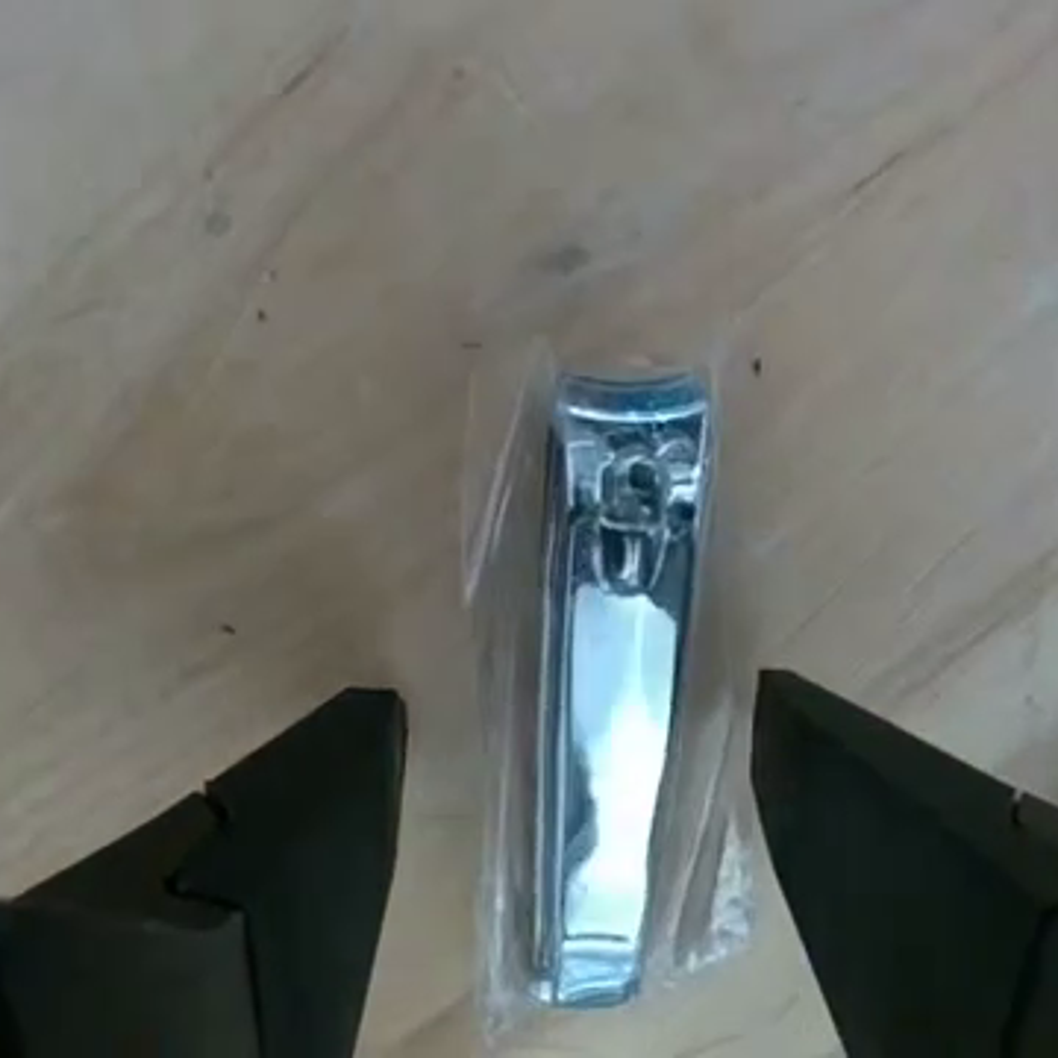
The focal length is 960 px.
Is the shiny metal nail clipper near column 630, row 427 small enough across to fit a 3 cm opening?
yes

